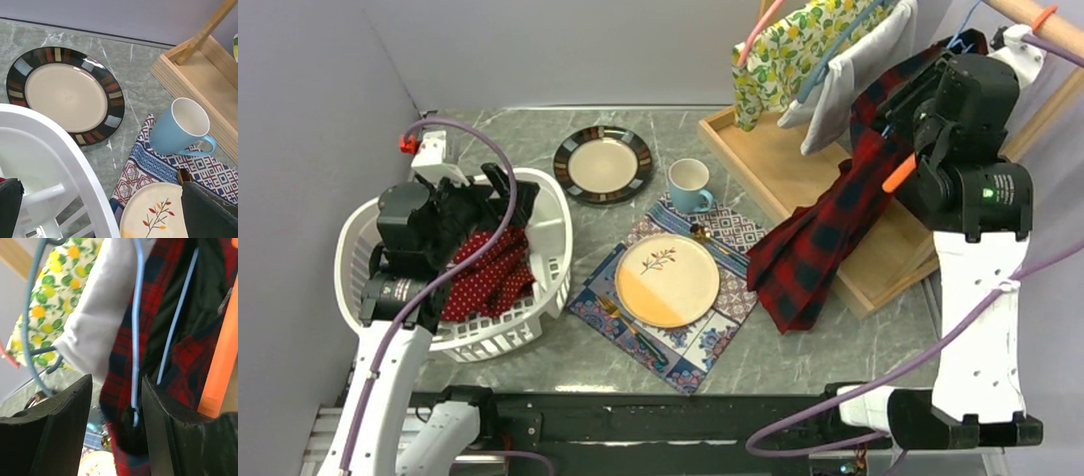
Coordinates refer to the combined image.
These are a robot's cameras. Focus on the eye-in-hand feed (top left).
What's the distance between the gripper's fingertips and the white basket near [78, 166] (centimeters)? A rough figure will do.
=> 17
